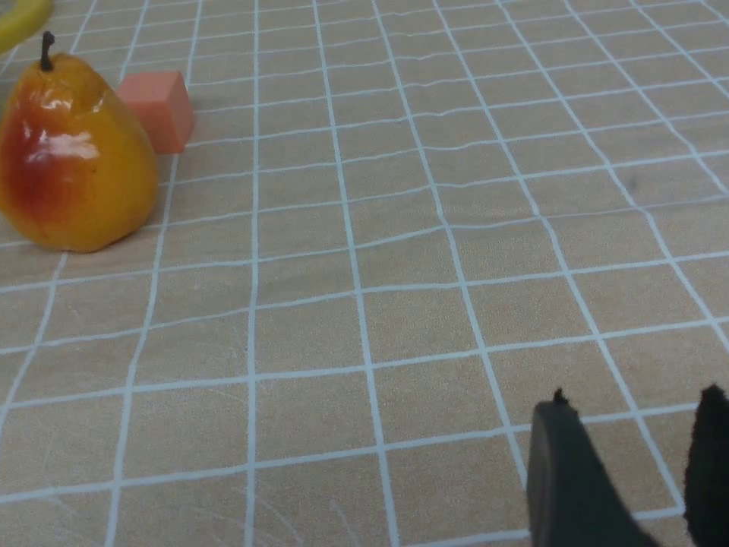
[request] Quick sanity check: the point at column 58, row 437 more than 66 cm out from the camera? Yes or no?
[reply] no
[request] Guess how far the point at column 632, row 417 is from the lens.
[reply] I'd estimate 25.0 cm.
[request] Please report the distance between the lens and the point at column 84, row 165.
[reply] Its depth is about 31.7 cm.
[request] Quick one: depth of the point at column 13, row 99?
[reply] It's about 31.5 cm away.
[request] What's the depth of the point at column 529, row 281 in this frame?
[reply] Its depth is about 30.7 cm.
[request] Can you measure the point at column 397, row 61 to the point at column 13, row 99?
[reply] 25.5 cm
